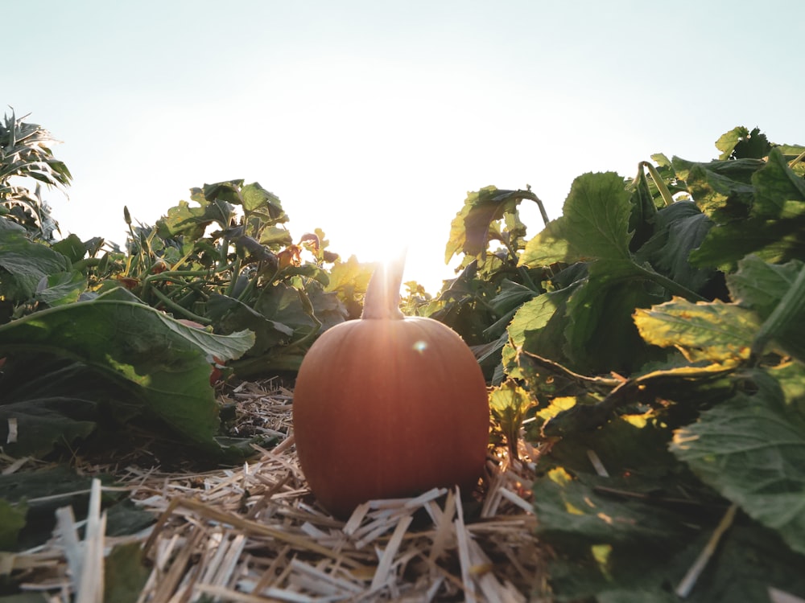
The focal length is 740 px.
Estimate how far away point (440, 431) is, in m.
0.872
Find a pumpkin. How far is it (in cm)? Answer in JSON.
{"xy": [390, 405], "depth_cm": 86.7}
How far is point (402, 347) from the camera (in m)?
0.898
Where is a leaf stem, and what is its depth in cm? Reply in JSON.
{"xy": [670, 285], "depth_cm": 105.4}
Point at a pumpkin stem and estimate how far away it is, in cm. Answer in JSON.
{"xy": [385, 290], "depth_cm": 96.0}
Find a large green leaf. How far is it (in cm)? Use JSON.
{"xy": [608, 319], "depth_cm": 115.8}
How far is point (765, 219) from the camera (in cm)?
91.5
